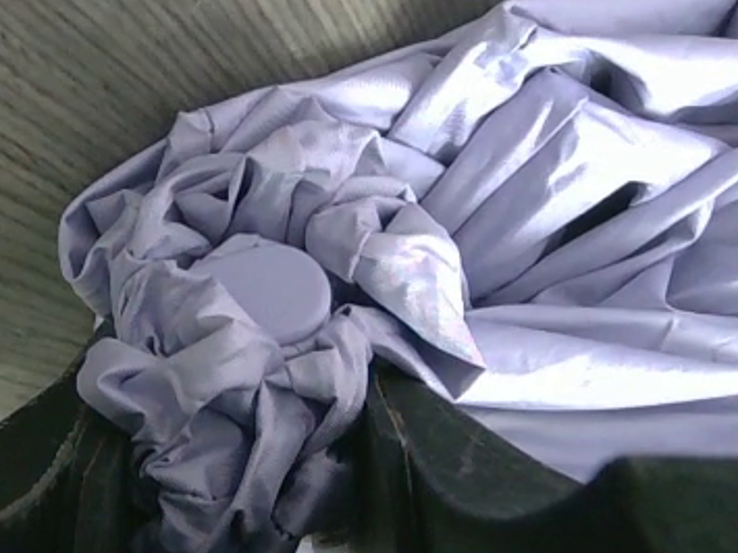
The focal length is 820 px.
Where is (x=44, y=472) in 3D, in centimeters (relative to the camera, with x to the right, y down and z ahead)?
(-3.1, 1.9, 7.5)

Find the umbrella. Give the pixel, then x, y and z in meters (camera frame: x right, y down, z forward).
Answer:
(574,211), at (0.039, -0.013, 0.161)

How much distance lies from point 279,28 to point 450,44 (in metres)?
0.04

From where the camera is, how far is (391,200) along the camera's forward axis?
0.12 m

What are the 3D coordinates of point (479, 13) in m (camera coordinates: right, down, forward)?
(0.023, -0.055, 0.173)

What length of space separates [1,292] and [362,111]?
70 mm

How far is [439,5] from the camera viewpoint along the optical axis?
0.526ft

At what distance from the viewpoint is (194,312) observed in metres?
0.10

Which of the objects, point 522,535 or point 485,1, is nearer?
point 522,535

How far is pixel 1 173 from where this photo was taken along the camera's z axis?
0.362ft

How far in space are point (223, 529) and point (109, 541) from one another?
0.01 m

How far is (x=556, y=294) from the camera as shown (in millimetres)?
167

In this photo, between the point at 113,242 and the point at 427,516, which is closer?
the point at 427,516

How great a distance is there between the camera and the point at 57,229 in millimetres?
127

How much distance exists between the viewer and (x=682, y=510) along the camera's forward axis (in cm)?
3.6

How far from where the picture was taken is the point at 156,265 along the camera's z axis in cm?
10.6

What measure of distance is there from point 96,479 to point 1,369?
65mm
